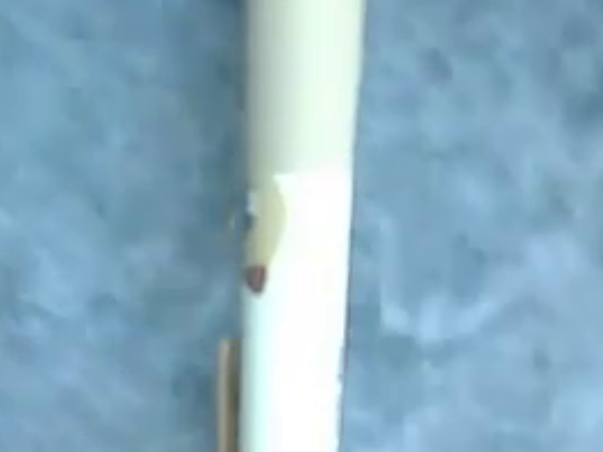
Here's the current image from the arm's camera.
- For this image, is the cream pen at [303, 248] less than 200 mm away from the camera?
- Yes.
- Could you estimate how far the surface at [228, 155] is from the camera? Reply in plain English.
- 121 mm, roughly.
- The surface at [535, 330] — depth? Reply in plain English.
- About 125 mm.
